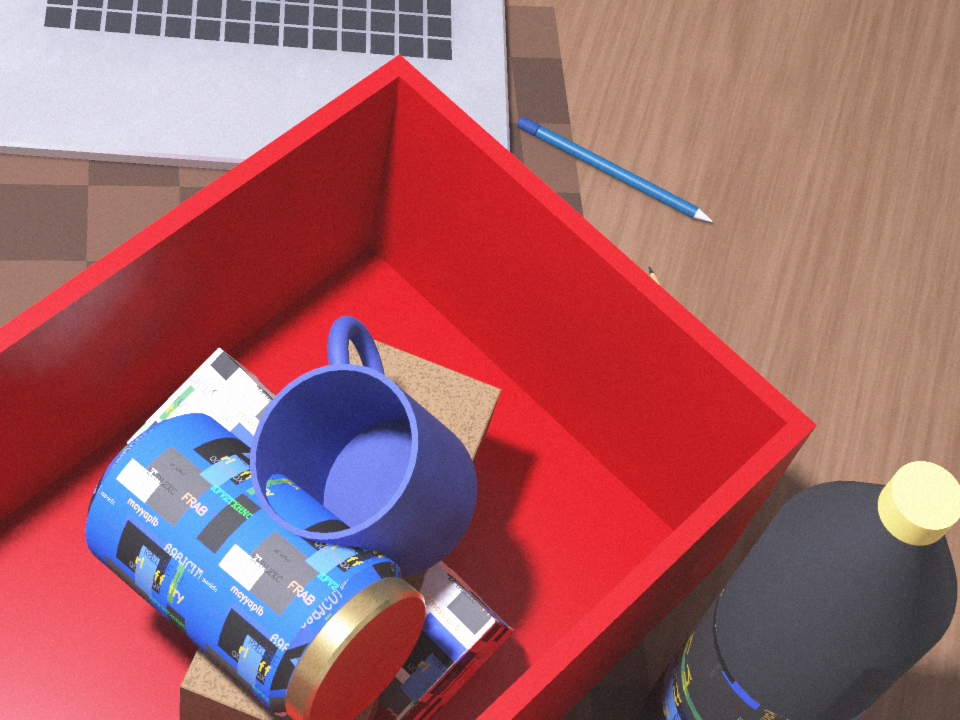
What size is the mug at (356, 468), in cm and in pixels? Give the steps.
True span ≈ 11.5 cm
Edge pixels: (287, 385), (436, 563)
Apparent span = √((436 - 287)² + (563 - 385)²) = 232 px
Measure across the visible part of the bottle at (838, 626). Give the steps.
True span ≈ 8.5 cm
Edge pixels: (744, 559), (903, 673)
Apparent span = √((903 - 744)² + (673 - 559)²) = 196 px
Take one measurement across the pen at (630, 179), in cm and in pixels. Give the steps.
True span ≈ 14.1 cm
Edge pixels: (519, 121), (711, 221)
Apparent span = √((711 - 519)² + (221 - 121)²) = 216 px
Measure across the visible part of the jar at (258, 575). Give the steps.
True span ≈ 16.6 cm
Edge pixels: (116, 456), (388, 683)
Apparent span = √((388 - 116)² + (683 - 456)²) = 354 px
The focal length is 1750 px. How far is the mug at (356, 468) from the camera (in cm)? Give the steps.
Distance from the camera = focal length · true span / apparent span = 1750 · 11.5 / 232 = 86.7 cm
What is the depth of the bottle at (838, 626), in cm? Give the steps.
Distance from the camera = focal length · true span / apparent span = 1750 · 8.5 / 196 = 75.9 cm
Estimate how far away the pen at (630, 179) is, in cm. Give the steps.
Distance from the camera = focal length · true span / apparent span = 1750 · 14.1 / 216 = 114.2 cm
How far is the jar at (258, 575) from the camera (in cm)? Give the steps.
Distance from the camera = focal length · true span / apparent span = 1750 · 16.6 / 354 = 82.1 cm
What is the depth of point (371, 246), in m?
1.085
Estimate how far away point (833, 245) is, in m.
1.147
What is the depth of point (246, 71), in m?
1.128
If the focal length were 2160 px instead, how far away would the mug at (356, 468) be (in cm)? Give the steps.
Distance from the camera = focal length · true span / apparent span = 2160 · 11.5 / 232 = 107.1 cm
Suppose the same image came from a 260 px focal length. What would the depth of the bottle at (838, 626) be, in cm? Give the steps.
Distance from the camera = focal length · true span / apparent span = 260 · 8.5 / 196 = 11.3 cm
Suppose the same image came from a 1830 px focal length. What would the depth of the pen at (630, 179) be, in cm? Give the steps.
Distance from the camera = focal length · true span / apparent span = 1830 · 14.1 / 216 = 119.5 cm
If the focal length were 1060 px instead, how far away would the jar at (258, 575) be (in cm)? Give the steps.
Distance from the camera = focal length · true span / apparent span = 1060 · 16.6 / 354 = 49.7 cm
